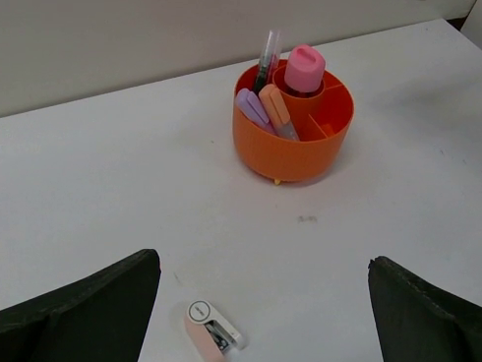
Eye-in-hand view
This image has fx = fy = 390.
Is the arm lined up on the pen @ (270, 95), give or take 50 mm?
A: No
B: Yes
A
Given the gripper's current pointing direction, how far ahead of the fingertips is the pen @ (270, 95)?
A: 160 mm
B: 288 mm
B
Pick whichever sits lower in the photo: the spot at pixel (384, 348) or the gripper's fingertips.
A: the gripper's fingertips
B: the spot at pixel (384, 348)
B
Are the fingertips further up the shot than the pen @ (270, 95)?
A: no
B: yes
A
